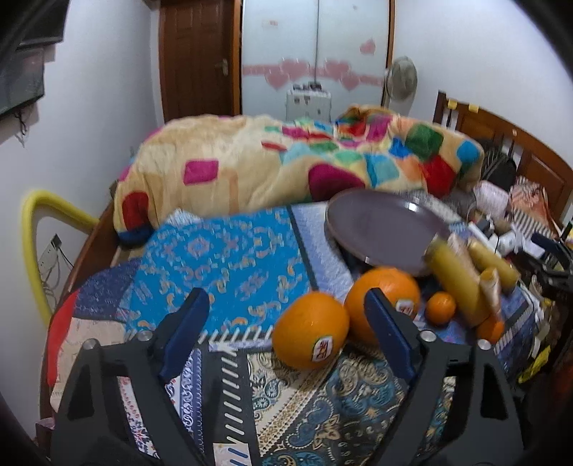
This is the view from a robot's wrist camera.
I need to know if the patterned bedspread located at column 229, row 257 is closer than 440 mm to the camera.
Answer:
Yes.
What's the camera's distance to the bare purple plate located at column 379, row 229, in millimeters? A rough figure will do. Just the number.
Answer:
293
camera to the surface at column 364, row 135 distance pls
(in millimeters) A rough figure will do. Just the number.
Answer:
948
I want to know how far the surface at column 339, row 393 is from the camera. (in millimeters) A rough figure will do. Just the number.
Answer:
134
